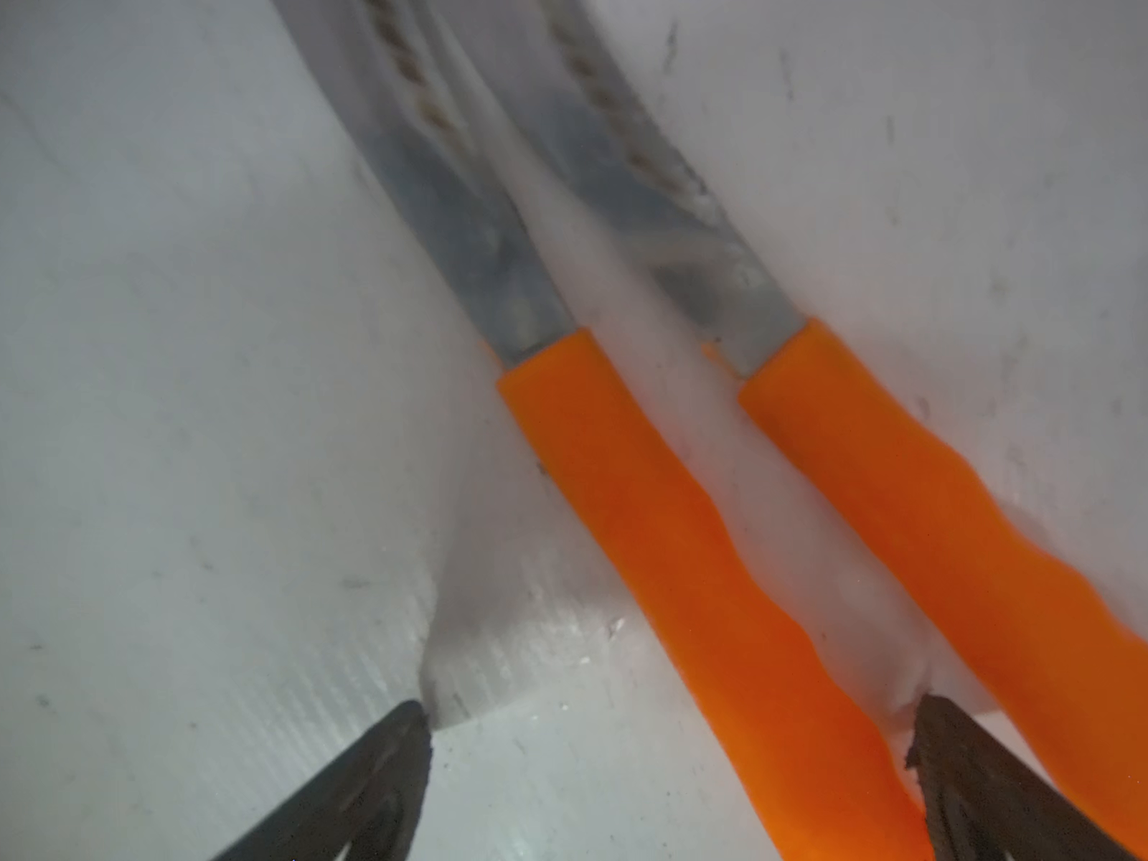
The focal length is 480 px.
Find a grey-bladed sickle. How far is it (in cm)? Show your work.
Pixel: (534, 49)
Edge pixels: (579, 196), (663, 136)
Size in the image = √((663 - 579)² + (196 - 136)²) = 103 px
Physical size ≈ 1.3 cm
Distance = focal length · physical size / size in the image = 480 · 1.3 / 103 = 6.1 cm
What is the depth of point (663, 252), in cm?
6.8
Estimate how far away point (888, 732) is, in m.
0.092
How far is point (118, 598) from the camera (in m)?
0.085
